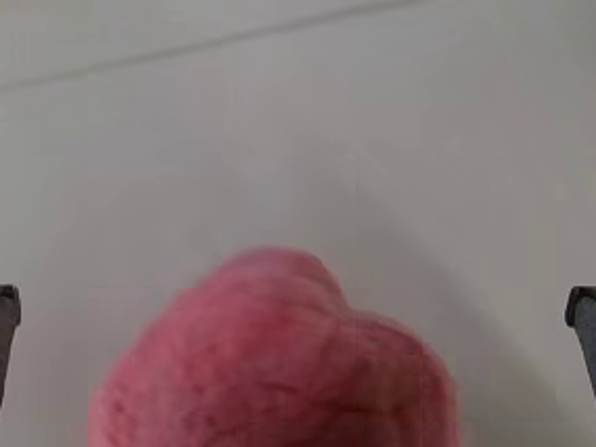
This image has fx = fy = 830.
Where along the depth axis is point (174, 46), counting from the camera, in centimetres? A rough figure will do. 24 cm
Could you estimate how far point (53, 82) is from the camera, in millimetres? 234 mm
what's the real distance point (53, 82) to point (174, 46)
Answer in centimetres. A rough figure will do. 4 cm
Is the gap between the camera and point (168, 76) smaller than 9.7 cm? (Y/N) N
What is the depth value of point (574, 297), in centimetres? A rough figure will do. 11 cm
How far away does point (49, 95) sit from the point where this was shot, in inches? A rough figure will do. 9 in
